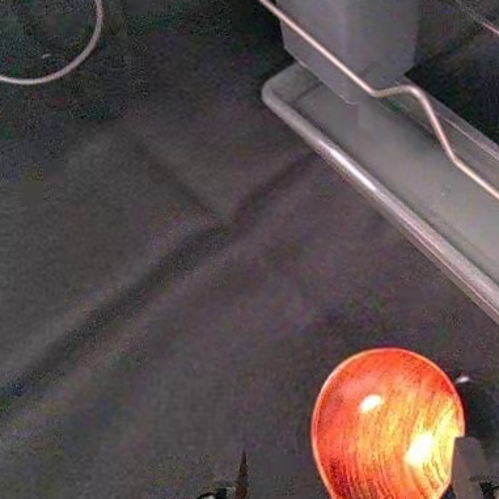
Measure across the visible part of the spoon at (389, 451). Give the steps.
Real size ≈ 6.0 cm
Edge pixels: (321, 475), (464, 426)
Size in pixels = √((464 - 321)² + (475 - 426)²) = 151 px
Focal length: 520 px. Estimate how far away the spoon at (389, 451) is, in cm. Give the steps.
Depth = focal length × real size / size in pixels = 520 × 6.0 / 151 = 20.7 cm
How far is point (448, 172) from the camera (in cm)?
27.3
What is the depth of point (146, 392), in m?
0.251
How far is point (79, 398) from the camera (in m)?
0.252
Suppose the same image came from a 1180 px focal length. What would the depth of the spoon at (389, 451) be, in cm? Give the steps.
Depth = focal length × real size / size in pixels = 1180 × 6.0 / 151 = 46.9 cm
